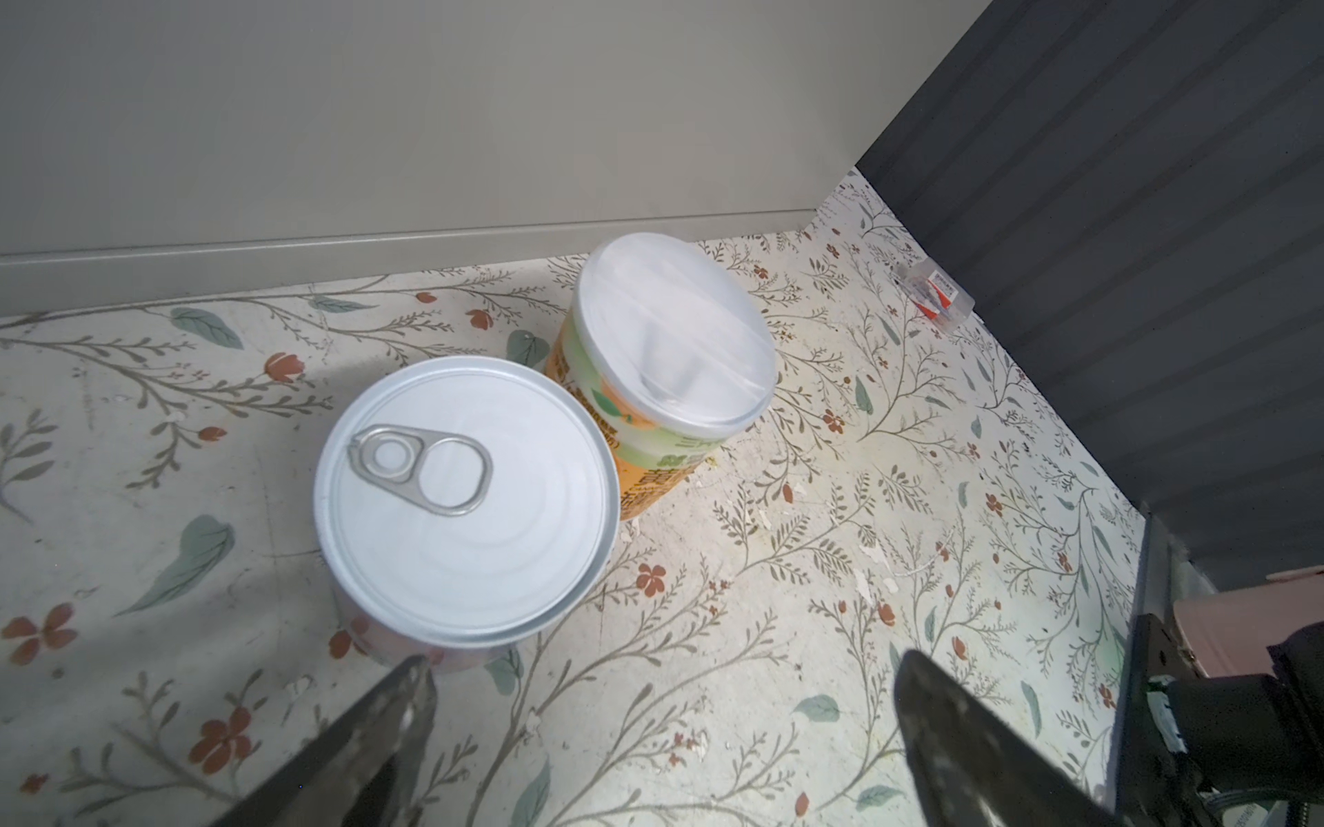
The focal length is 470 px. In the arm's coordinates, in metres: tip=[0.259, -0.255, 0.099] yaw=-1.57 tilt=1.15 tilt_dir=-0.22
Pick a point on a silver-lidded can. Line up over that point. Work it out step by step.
Silver-lidded can: pixel (466, 492)
Going straight down, the gripper lands at: (541, 722)
Gap right in the picture ≈ -0.043 m
Gap up in the picture ≈ 0.043 m
Picture right, in the arm's axes = (cos(yaw), sin(yaw)) = (cos(-1.57), sin(-1.57)) = (0.001, -1.000)
Picture up, in the arm's axes = (-sin(yaw), cos(yaw)) = (1.000, 0.001)
Move = gap right × picture right + gap up × picture up = -0.043 × (0.001, -1.000) + 0.043 × (1.000, 0.001) = (0.043, 0.043) m
Target = tip + move = (0.259, -0.255) + (0.043, 0.043) = (0.302, -0.212) m
Length of the move = √(0.043² + 0.043²) = 0.061 m
Lined up before moving (within 0.02 m)? 0.061 ≥ 0.02, so no
